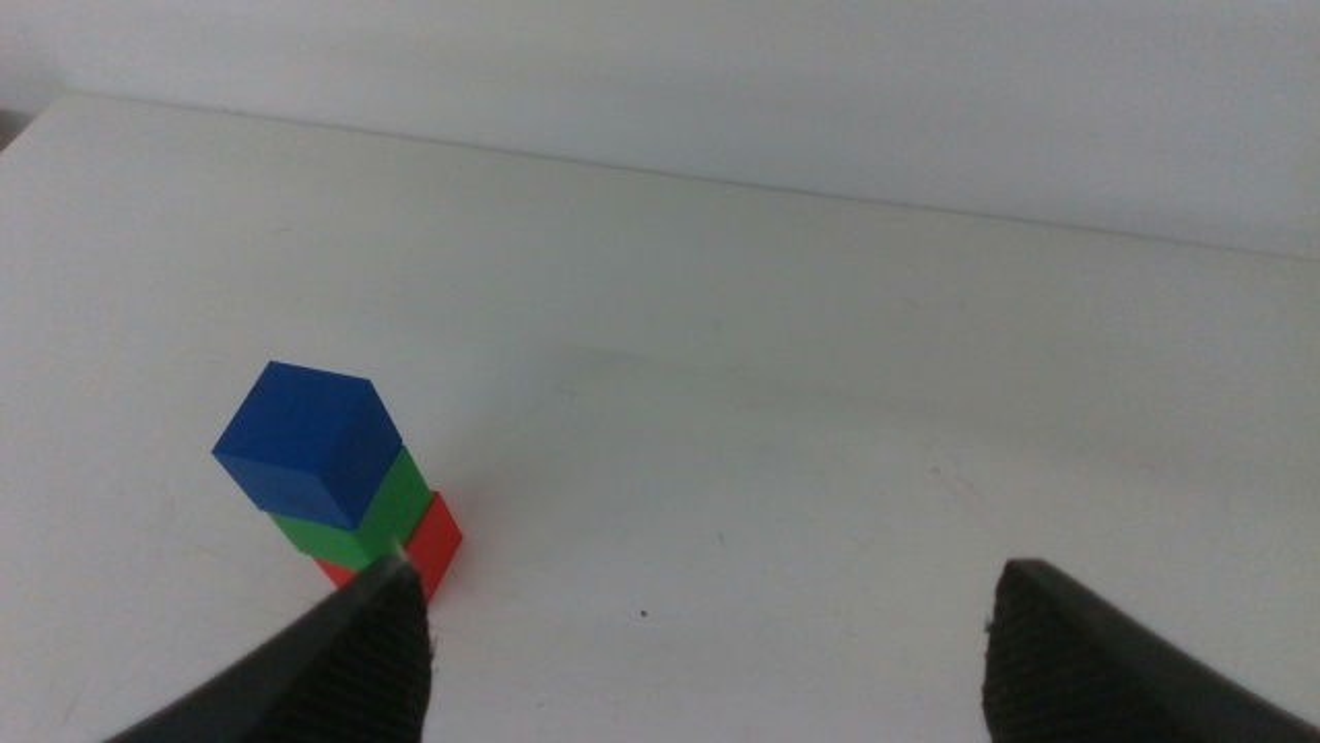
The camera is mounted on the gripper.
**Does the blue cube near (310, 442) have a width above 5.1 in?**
No

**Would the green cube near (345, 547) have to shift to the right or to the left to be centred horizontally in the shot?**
right

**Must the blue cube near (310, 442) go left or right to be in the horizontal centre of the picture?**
right

